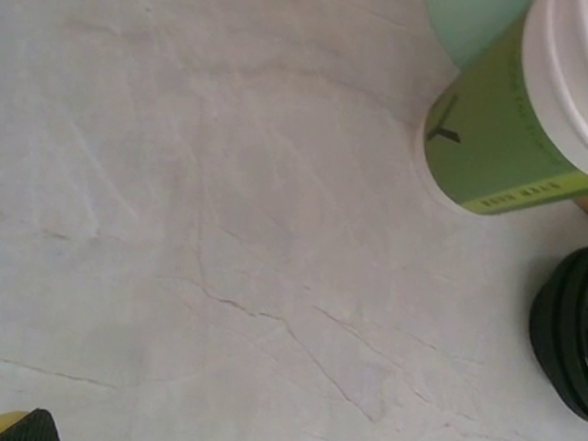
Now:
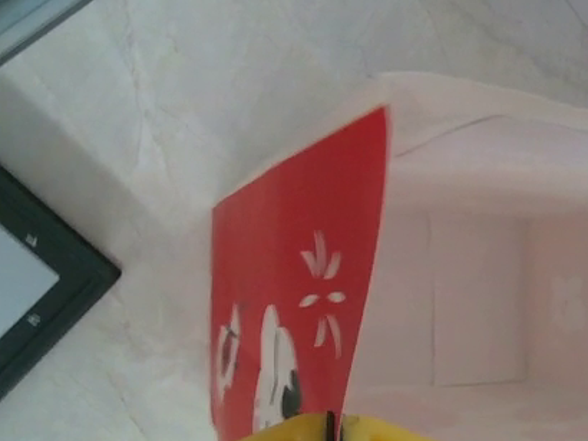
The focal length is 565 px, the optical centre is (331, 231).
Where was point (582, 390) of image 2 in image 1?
out of view
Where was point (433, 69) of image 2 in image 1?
out of view
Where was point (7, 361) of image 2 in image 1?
out of view
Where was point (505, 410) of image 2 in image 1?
out of view
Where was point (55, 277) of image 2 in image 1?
out of view
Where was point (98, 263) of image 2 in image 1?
out of view
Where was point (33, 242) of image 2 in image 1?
out of view
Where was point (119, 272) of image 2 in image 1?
out of view
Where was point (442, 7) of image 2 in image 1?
out of view
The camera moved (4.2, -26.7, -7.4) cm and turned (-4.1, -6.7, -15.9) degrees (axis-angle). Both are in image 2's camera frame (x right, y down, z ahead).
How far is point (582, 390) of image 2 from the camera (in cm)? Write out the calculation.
Same point in image 1: out of view, so can't triangulate
Depth by eye ≈ 32.6 cm
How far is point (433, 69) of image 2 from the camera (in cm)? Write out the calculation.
Same point in image 1: out of view, so can't triangulate
Depth by eye ≈ 36.7 cm
